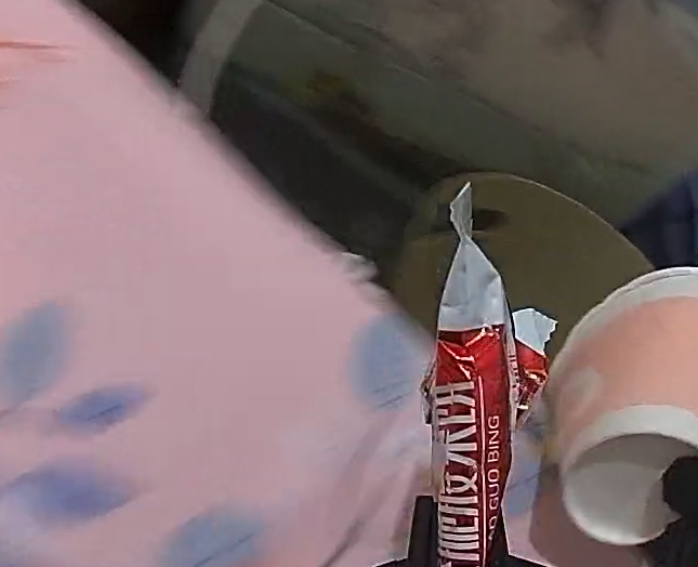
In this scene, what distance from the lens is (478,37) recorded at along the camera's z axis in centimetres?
41.3

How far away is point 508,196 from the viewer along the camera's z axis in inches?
16.42

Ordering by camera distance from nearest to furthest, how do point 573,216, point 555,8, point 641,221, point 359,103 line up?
point 555,8 < point 573,216 < point 359,103 < point 641,221

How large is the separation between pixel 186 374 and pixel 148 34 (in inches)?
16.49

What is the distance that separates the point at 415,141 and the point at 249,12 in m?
0.164

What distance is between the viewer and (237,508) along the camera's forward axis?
0.202 meters

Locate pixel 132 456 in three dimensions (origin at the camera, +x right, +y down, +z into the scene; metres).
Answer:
(-0.070, 0.053, 0.199)

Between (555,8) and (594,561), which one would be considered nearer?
(594,561)

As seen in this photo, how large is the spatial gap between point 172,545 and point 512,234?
324mm

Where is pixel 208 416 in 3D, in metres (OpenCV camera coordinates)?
(-0.049, 0.044, 0.220)

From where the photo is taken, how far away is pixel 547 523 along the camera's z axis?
0.782 ft

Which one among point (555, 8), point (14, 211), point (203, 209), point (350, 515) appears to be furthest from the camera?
point (555, 8)

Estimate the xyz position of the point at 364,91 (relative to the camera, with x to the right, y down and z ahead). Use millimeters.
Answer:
(8, -142, 477)

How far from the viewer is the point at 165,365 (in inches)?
8.90

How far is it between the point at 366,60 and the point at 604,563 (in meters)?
0.366

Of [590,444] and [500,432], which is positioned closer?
[500,432]

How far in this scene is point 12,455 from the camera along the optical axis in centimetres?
18.3

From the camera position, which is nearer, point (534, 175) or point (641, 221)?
point (534, 175)

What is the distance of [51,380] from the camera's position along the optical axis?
20.5cm

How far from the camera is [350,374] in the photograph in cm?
25.1

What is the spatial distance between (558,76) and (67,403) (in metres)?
0.351

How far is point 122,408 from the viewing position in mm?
209

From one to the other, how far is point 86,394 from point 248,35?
1.194 feet
